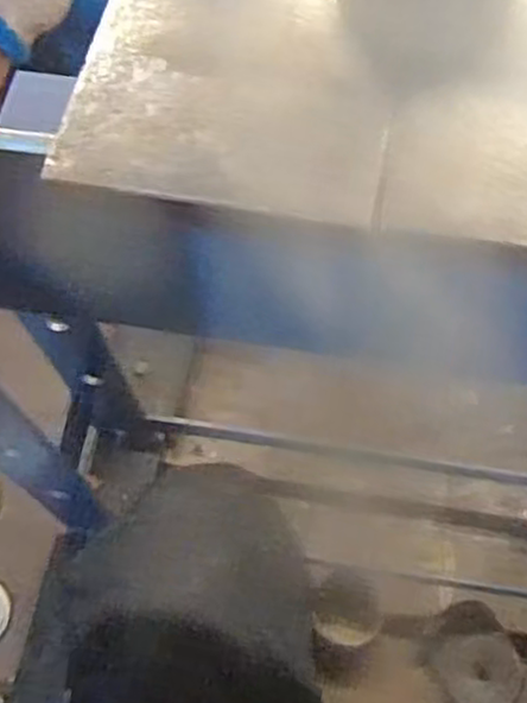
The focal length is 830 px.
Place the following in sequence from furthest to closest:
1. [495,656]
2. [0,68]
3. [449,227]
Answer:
[495,656], [449,227], [0,68]

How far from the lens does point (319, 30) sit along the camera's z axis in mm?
269

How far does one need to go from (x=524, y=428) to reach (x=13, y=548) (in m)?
0.58

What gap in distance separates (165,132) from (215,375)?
80.8 cm

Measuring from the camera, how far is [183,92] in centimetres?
26.1

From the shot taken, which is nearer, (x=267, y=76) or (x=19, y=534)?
(x=267, y=76)

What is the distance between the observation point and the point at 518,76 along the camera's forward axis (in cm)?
25.4

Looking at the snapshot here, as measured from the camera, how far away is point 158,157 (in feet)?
0.82

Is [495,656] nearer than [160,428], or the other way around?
[495,656]

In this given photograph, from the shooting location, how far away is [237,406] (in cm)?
100.1

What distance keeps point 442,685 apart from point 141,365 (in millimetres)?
491

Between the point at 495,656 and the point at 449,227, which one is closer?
the point at 449,227

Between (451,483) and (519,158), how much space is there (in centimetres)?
75.1

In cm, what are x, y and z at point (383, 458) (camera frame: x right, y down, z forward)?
(14.6, 12.9, 97.8)

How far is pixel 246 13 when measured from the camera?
275 mm

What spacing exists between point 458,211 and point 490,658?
68.6 cm

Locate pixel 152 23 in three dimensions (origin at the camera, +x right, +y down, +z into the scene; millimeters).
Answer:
(-36, -108, 274)

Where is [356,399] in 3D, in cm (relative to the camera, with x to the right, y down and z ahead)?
(11.9, 6.1, 102.6)

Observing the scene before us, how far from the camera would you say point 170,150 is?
0.25 metres

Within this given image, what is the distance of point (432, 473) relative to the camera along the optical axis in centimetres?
95.9

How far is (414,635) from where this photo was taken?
82.9cm

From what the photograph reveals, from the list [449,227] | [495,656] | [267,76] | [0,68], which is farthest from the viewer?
[495,656]

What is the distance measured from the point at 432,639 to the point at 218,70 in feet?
2.30
